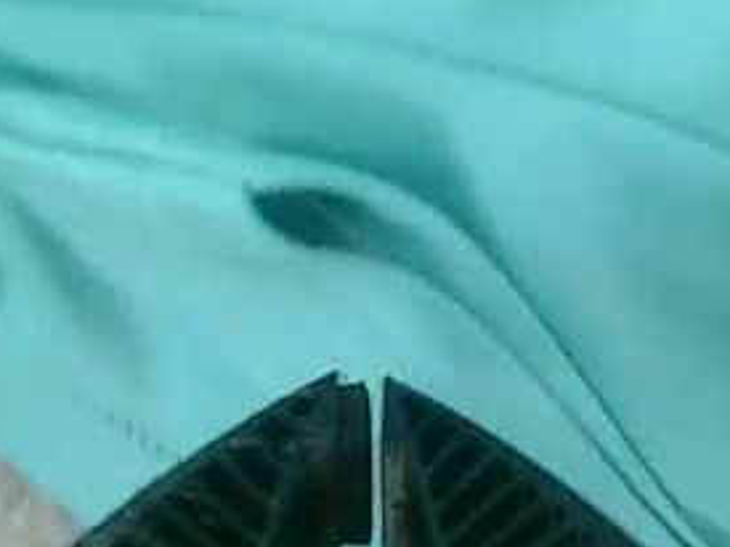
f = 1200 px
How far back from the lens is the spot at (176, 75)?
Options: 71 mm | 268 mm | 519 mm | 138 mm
138 mm
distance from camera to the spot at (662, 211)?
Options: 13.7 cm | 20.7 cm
13.7 cm
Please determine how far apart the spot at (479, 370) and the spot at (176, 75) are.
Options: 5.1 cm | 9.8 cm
5.1 cm
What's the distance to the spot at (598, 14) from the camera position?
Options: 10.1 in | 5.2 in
5.2 in
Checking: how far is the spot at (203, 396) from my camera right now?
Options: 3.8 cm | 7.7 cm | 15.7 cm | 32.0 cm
15.7 cm
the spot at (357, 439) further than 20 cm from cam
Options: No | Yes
No
